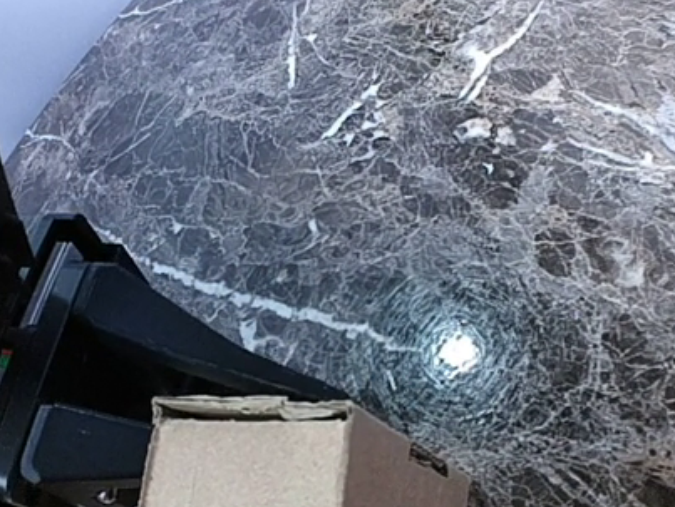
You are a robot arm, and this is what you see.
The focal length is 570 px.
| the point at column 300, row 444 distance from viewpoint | 10cm |
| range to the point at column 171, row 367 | 14cm |
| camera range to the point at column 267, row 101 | 32cm |
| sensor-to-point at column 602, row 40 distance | 22cm |
